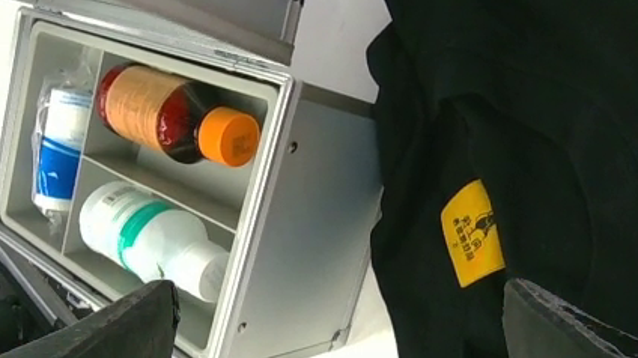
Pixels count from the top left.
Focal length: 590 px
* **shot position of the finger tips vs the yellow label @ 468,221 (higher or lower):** Lower
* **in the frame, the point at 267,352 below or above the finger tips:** Below
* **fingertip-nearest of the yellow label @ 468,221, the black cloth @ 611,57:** The yellow label
